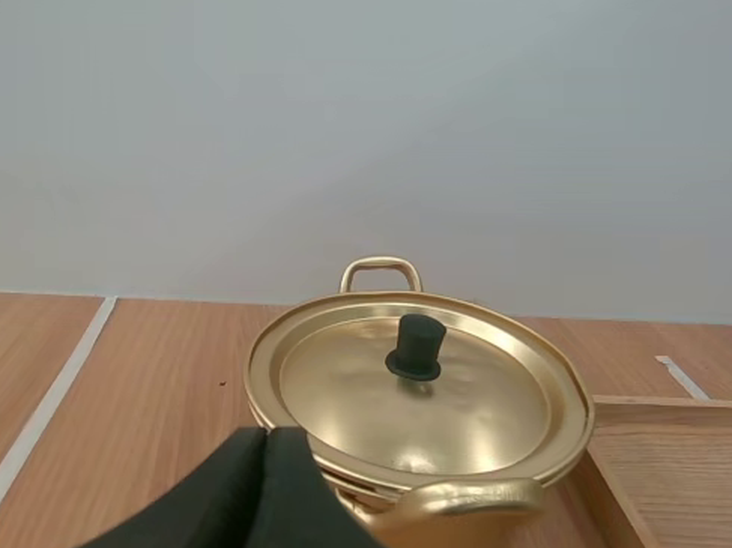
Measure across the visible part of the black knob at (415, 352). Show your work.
Physical span ≈ 3.2 cm
Edges: (411, 379), (421, 314)
Span in the image = √((421 - 411)² + (379 - 314)²) = 66 px
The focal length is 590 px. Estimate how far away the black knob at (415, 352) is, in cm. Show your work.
Distance = focal length × physical span / span in the image = 590 × 3.2 / 66 = 28.6 cm
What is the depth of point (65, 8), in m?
0.382
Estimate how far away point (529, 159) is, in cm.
44.6
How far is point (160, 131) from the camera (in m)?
0.425
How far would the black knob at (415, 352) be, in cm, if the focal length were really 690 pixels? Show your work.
Distance = focal length × physical span / span in the image = 690 × 3.2 / 66 = 33.5 cm
